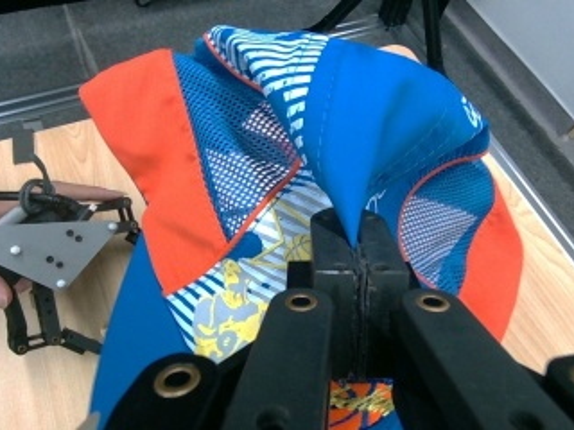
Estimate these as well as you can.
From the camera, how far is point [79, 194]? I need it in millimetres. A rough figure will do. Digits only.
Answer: 340
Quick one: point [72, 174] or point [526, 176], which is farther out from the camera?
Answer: point [526, 176]
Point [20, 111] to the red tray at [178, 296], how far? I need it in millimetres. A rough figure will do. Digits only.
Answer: no red tray in this image
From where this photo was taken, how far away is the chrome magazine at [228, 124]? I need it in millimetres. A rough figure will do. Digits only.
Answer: no chrome magazine in this image
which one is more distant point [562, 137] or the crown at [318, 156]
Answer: not in the image
